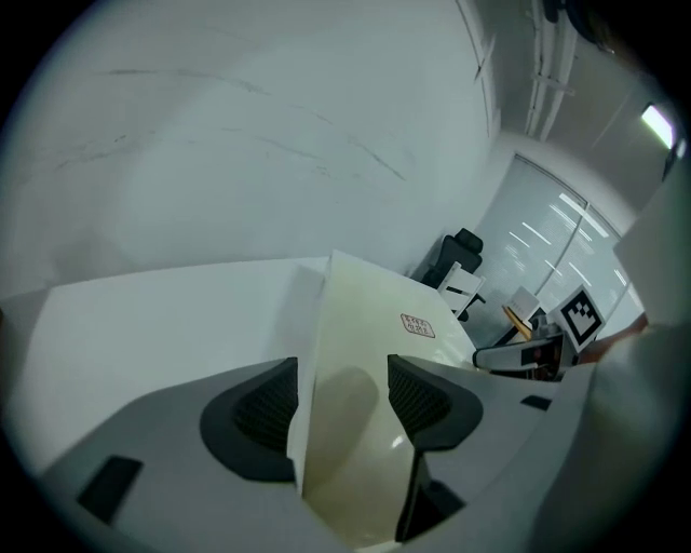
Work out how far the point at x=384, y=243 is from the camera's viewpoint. 38.2 inches
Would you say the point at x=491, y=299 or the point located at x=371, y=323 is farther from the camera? The point at x=491, y=299
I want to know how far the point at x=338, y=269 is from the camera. 6.8 inches
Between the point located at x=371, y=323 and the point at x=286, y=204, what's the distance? 17.4 inches
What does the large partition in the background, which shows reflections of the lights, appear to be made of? Glass
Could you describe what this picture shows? A wide-angle view shows a gripper with two black, ridged fingers around a pale object bearing a red stamp-like mark, with a scuffed white wall, a black office chair and a glass partition in the background.
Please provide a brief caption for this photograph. Gripper at a pale, red-marked object
